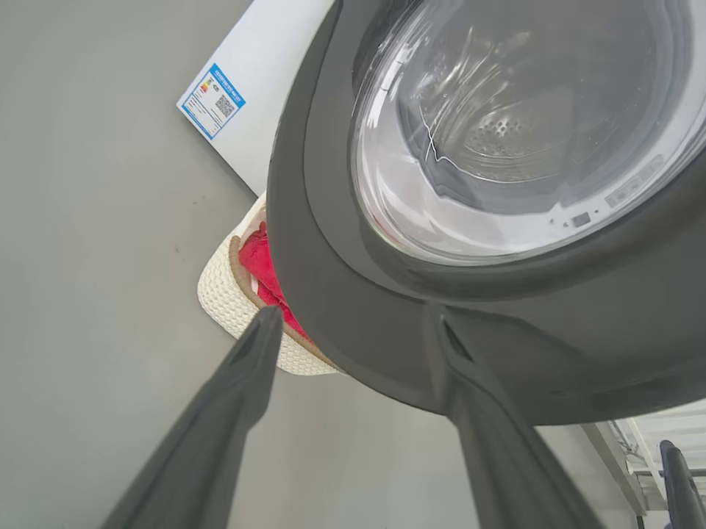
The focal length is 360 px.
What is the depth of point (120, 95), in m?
0.494
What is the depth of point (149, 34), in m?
0.545
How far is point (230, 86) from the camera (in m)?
0.541
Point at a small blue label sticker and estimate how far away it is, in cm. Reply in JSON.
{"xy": [212, 103], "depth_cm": 56.9}
